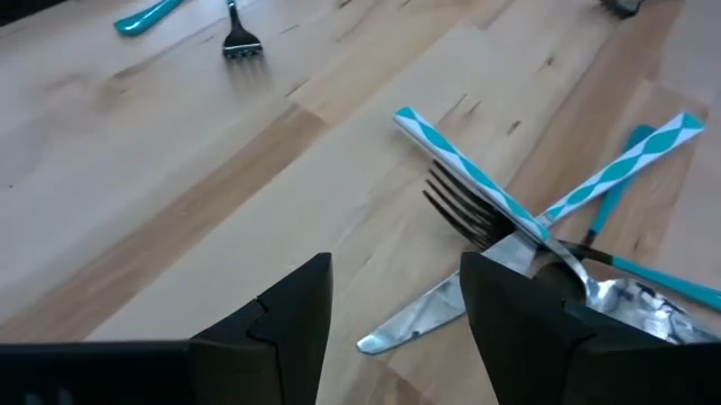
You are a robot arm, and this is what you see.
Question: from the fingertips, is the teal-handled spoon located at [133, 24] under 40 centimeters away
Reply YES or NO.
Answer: YES

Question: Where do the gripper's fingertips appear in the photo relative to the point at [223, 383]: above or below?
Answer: The gripper's fingertips appear above the point at [223, 383] in the photo.

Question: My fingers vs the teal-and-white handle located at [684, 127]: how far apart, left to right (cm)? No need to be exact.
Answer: Taken left-right from the claw, the teal-and-white handle located at [684, 127] is located 17 centimeters to the right.

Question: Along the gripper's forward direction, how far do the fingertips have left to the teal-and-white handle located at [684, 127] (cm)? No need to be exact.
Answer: The axial distance from the jaws to the teal-and-white handle located at [684, 127] is 11 centimeters.

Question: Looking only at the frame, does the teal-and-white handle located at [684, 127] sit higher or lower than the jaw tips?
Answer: The teal-and-white handle located at [684, 127] is higher in the frame.

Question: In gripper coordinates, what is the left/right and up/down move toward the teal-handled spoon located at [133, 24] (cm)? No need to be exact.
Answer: The alignment correction needed for the teal-handled spoon located at [133, 24] in the gripper's own frame is 17 centimeters to the left and 9 centimeters up.

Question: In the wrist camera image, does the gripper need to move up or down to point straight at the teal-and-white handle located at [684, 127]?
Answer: Aiming the end effector at the teal-and-white handle located at [684, 127] requires, in the camera image, a move up.

